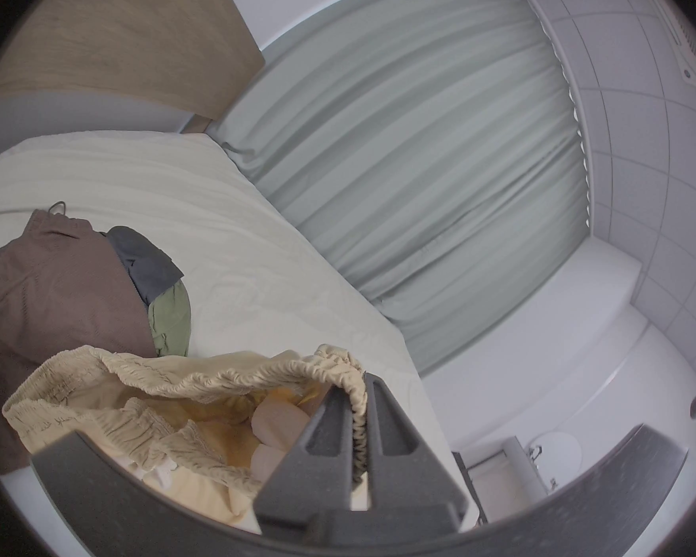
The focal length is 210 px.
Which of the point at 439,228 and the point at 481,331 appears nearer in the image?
the point at 439,228

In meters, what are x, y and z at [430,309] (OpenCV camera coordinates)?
(0.677, 0.260, 1.611)

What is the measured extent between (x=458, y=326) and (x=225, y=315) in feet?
6.36

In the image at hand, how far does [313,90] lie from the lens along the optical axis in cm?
77.1

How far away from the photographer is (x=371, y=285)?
4.761 feet

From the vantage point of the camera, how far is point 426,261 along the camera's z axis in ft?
4.45

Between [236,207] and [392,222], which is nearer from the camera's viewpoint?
[236,207]

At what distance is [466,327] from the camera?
5.882 feet

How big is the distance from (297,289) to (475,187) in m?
1.30

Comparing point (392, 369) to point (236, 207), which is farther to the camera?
point (392, 369)

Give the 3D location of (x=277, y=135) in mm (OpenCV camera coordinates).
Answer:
(-366, -731, 887)

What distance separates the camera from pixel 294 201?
3.575 ft

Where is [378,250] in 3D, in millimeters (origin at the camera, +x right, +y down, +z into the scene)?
(199, -182, 1344)

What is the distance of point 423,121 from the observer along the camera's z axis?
3.009 ft

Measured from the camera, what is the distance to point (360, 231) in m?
1.25

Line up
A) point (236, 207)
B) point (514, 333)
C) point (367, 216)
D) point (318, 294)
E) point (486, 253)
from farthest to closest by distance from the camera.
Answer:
point (514, 333) → point (486, 253) → point (367, 216) → point (318, 294) → point (236, 207)

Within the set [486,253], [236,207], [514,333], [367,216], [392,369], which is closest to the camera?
[236,207]

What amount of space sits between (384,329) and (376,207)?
804mm

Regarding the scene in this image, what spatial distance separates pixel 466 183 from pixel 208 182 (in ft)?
4.62

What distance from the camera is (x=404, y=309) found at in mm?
1577

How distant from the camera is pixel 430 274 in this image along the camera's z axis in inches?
57.29

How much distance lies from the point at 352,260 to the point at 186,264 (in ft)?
3.51

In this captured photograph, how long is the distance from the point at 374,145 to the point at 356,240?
0.57 meters
